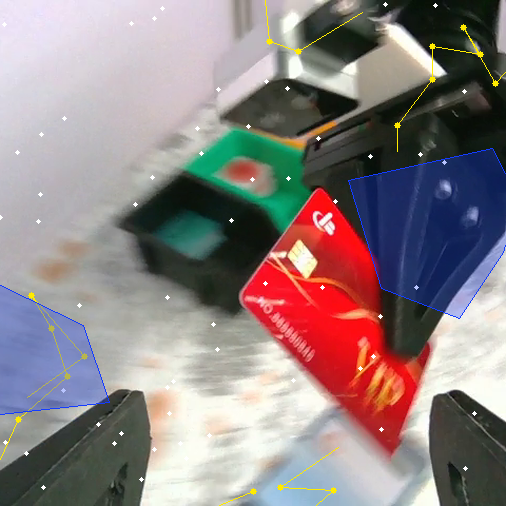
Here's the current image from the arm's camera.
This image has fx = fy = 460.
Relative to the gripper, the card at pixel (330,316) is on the right.
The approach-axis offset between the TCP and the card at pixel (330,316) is 5.5 centimetres.
